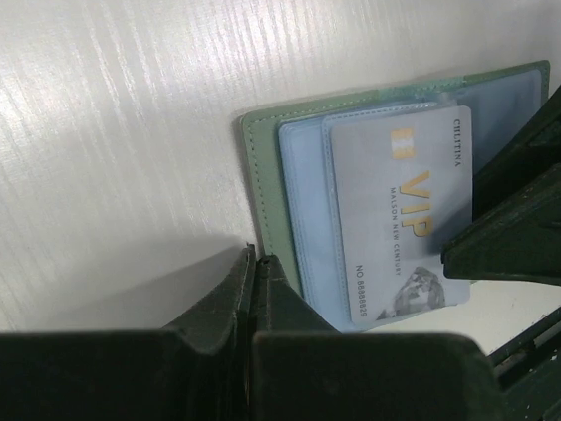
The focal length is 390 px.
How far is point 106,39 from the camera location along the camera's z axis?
121 millimetres

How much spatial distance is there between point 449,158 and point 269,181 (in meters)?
0.070

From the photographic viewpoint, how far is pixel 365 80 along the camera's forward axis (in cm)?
16.0

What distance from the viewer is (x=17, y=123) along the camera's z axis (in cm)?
11.5

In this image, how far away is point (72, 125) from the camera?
12.1cm

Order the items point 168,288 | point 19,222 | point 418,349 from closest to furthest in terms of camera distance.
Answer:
1. point 418,349
2. point 19,222
3. point 168,288

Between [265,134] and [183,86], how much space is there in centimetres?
3.3

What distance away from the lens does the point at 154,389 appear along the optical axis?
0.035m

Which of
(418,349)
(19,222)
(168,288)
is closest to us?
(418,349)

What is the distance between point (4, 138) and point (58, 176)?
0.017 meters

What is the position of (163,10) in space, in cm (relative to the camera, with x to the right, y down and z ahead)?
(-3.8, -6.5, 12.6)

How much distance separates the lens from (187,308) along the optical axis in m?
0.145

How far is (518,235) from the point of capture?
0.438 ft

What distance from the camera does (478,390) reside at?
0.098 ft

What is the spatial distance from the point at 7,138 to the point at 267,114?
0.272 feet

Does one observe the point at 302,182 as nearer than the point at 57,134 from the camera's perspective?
No

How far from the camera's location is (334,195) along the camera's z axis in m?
0.152

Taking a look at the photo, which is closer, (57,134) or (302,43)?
(57,134)

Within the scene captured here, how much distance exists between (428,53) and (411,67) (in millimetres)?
12

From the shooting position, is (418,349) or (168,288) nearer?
(418,349)

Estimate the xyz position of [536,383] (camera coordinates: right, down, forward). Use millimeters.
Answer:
(169, 114, 253)

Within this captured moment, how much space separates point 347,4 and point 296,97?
4.2cm

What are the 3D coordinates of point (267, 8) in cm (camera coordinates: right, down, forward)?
(-0.5, -7.2, 13.9)
